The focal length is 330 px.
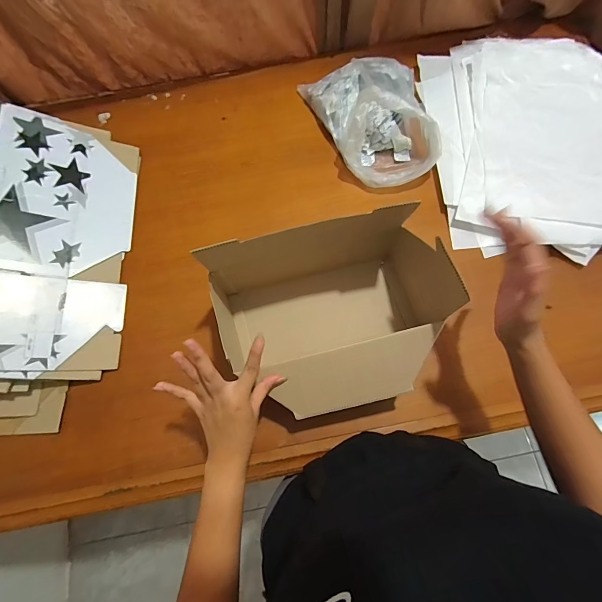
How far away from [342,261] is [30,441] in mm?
557

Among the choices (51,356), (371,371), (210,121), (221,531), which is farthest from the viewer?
(210,121)

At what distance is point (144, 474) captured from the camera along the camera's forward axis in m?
0.488

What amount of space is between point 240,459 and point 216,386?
0.085 m

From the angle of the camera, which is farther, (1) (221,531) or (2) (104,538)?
(2) (104,538)

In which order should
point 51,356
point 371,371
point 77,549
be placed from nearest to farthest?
1. point 371,371
2. point 51,356
3. point 77,549

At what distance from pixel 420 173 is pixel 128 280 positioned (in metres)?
0.535

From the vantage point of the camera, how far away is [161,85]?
0.692 meters

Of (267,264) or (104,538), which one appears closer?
(267,264)

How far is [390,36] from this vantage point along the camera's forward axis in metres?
0.696

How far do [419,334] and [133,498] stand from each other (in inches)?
17.93

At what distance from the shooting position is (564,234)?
0.529 m

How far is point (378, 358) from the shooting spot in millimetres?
425

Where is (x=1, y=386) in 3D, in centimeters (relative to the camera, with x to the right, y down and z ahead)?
(-42.8, 12.2, 47.5)

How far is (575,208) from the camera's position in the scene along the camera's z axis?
20.98 inches

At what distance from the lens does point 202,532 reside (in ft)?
1.094

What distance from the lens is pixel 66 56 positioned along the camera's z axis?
0.602m

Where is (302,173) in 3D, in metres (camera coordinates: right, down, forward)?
(0.002, -0.236, 0.614)

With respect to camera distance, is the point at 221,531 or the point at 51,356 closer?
the point at 221,531

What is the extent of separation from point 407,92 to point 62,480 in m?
0.826

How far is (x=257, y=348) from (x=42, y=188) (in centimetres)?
46.6

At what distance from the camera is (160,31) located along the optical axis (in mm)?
572

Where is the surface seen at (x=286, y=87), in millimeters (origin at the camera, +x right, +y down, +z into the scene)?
(-29, -433, 673)
